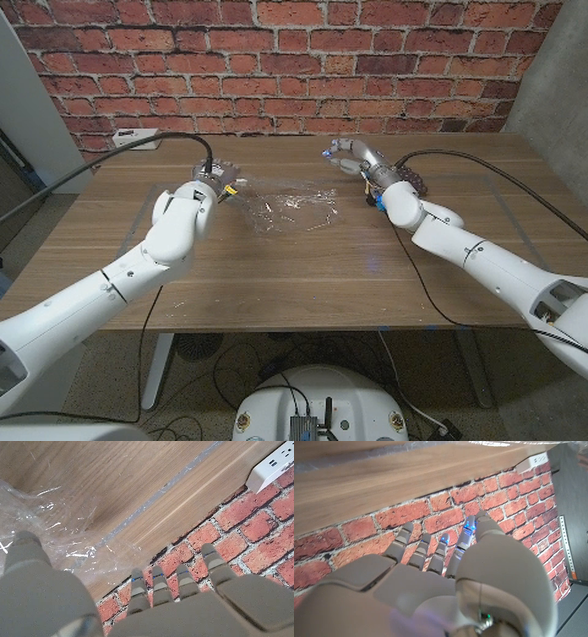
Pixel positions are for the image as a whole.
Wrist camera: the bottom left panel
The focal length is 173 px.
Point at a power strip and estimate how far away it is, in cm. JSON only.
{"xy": [283, 453], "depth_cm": 43.4}
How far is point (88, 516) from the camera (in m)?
0.25
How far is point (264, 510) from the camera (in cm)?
50.6
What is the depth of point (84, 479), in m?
0.20
